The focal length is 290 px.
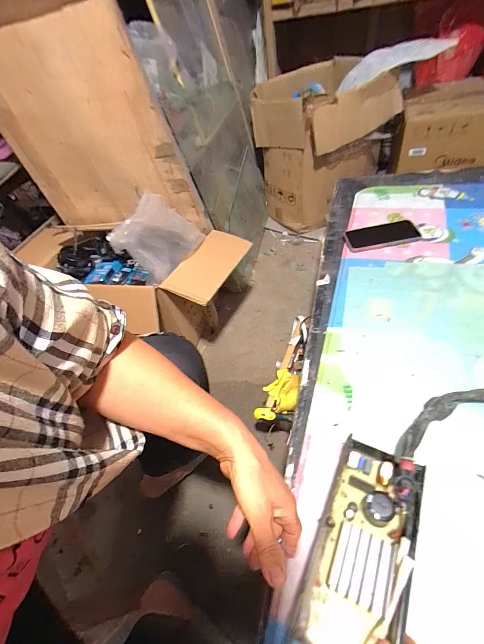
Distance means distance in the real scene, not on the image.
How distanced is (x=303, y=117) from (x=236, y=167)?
0.311m

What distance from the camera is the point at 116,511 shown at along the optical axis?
0.668m

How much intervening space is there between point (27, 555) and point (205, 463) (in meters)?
0.527

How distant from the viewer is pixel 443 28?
3.908 feet

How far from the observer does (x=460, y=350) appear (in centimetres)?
45.5

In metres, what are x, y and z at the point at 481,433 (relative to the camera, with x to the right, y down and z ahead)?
(0.316, 0.147, 0.377)

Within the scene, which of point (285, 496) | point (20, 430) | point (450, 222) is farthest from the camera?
point (450, 222)

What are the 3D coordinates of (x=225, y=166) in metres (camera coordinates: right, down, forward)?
(-0.063, -0.600, 1.100)

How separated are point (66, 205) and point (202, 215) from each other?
442 mm

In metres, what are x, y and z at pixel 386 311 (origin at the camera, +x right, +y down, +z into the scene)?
(0.270, -0.020, 0.535)

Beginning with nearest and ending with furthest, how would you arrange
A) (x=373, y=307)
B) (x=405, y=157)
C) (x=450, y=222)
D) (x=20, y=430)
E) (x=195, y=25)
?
(x=20, y=430), (x=373, y=307), (x=450, y=222), (x=195, y=25), (x=405, y=157)

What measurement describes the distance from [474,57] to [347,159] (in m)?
0.767

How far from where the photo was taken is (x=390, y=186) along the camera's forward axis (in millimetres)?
794

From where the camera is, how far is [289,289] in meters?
1.031

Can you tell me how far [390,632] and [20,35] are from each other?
3.509ft

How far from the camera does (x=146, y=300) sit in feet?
2.321

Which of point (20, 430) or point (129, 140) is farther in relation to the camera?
point (129, 140)

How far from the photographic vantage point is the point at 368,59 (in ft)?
3.312

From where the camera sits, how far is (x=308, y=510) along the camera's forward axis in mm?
368

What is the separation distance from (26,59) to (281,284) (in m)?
0.857

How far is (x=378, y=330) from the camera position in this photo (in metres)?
0.515

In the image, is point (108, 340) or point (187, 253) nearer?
point (108, 340)

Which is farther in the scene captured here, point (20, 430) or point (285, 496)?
point (285, 496)
